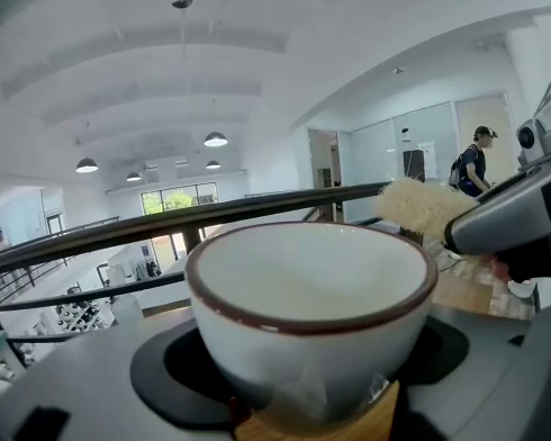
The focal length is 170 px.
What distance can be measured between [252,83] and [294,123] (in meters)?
1.649

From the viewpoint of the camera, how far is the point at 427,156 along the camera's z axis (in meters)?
2.392

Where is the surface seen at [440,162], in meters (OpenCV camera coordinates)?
(3.025, -1.115, 2.190)

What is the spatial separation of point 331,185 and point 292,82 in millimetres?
1950

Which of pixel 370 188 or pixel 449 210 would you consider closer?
pixel 449 210

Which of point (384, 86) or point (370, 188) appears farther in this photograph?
point (384, 86)

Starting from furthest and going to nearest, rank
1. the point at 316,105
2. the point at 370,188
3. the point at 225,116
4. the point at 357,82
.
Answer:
the point at 225,116 → the point at 316,105 → the point at 357,82 → the point at 370,188

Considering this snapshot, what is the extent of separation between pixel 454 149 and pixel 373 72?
7.264 feet

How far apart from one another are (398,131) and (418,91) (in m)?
0.940

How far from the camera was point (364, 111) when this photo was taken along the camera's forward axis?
324.6cm

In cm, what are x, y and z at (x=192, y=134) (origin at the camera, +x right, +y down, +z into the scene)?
(-247.6, -248.5, 454.9)

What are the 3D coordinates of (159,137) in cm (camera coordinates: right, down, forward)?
(-335.1, -229.1, 418.5)

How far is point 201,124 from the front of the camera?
13.954 ft

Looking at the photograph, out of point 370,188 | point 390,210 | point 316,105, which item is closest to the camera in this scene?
point 390,210

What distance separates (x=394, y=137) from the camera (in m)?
2.947

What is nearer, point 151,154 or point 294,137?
point 294,137

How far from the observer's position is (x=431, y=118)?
2.118 metres

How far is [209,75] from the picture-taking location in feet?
9.120

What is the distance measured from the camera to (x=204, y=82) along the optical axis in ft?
9.565

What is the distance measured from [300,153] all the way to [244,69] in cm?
215.9

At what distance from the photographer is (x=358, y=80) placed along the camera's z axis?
148.2 cm

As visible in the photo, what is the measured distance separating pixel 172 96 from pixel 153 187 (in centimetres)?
316.5

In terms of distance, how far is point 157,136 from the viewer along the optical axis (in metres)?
4.121
